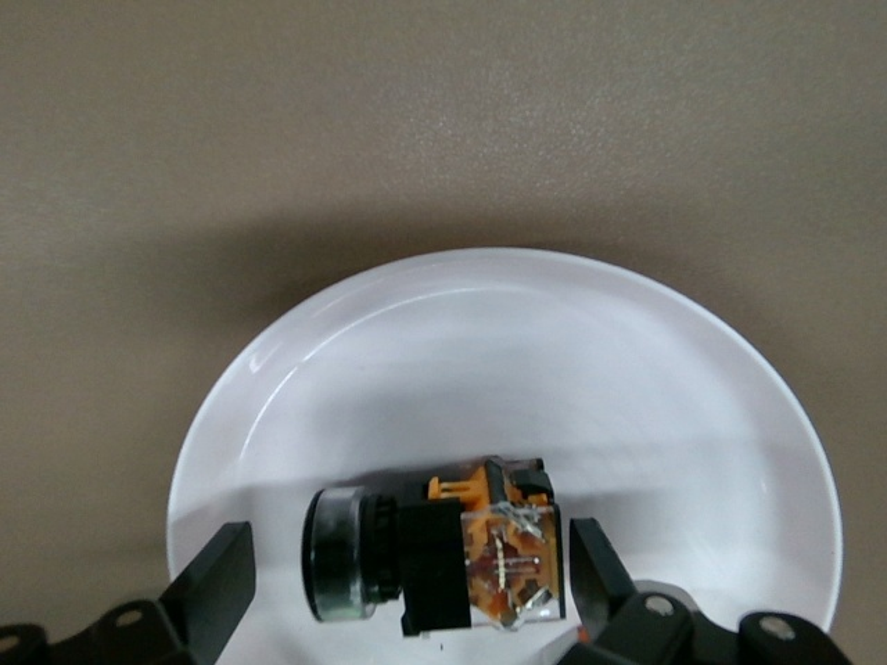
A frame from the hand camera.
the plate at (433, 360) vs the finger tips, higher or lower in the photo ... higher
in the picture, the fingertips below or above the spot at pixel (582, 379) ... below
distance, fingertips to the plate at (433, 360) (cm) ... 5.4
